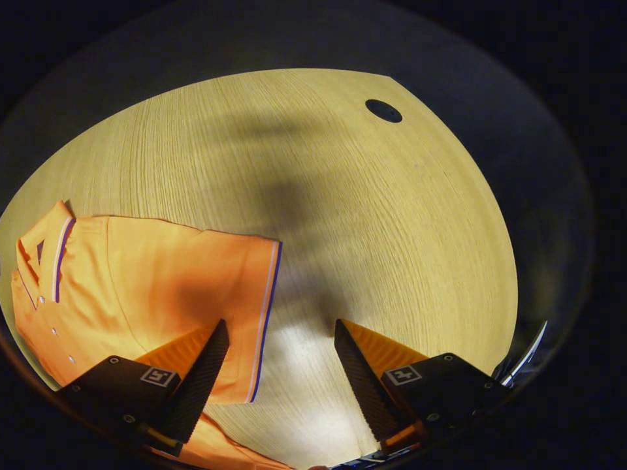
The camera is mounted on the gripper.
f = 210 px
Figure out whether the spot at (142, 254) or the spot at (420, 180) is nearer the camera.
The spot at (142, 254).
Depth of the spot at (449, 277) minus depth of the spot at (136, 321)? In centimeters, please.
8.5 cm.
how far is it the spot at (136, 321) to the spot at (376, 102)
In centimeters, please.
41.3 cm.
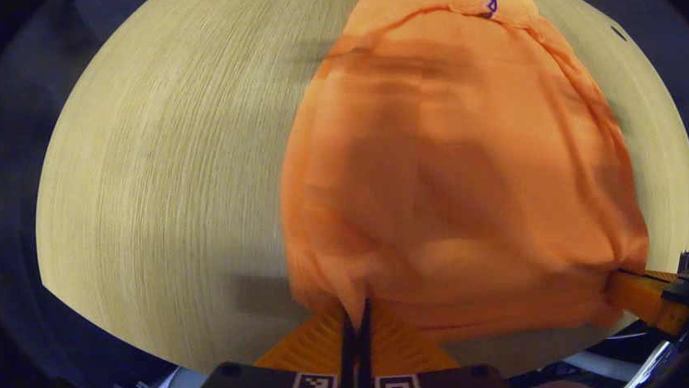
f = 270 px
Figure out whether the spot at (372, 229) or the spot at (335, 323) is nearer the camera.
The spot at (335, 323).
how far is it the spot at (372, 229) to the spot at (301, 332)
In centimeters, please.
7.1 cm.
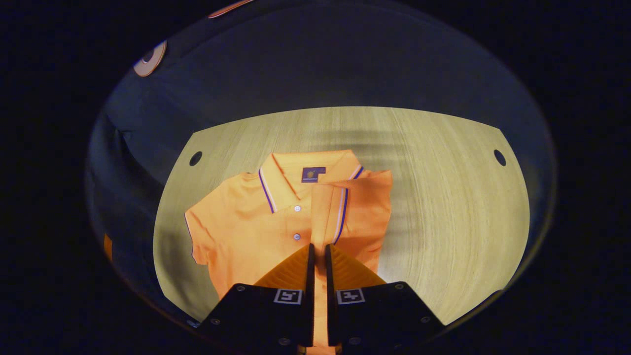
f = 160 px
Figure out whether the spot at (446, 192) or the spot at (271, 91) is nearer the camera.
The spot at (446, 192).
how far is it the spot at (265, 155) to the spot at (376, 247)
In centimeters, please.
28.0 cm.
